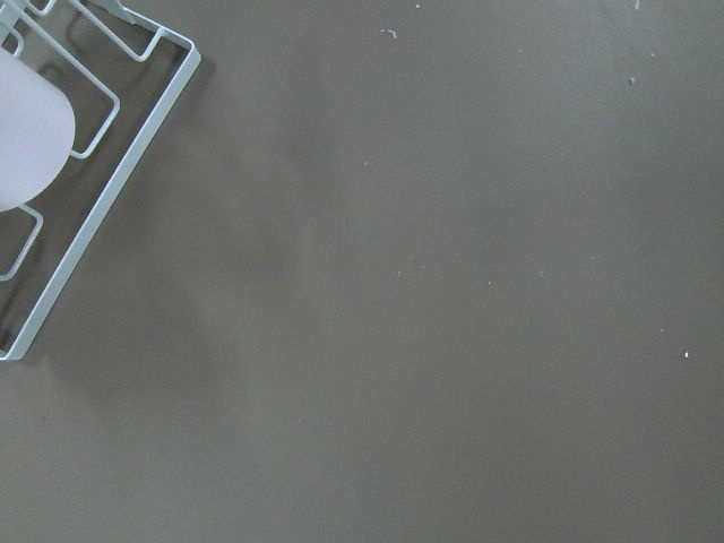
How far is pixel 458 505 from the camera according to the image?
304mm

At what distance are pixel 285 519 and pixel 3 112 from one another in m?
0.250

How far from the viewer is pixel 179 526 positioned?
304mm

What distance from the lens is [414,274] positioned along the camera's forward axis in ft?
1.066

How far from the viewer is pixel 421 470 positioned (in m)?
0.307

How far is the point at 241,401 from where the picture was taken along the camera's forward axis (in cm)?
31.5

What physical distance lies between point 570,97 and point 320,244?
0.188 meters

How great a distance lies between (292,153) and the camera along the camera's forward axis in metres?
0.338

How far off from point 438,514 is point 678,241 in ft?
0.725

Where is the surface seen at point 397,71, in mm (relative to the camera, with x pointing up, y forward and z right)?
(133, 345, 23)

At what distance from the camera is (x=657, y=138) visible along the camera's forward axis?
13.22 inches

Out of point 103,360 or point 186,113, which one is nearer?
point 103,360

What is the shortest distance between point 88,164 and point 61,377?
13.4cm

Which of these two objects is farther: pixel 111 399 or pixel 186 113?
pixel 186 113

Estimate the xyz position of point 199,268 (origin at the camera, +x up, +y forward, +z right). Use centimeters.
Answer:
(0.4, 32.7, -10.1)

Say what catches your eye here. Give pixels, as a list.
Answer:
- cup rack [68, 170]

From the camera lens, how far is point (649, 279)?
32.2 centimetres
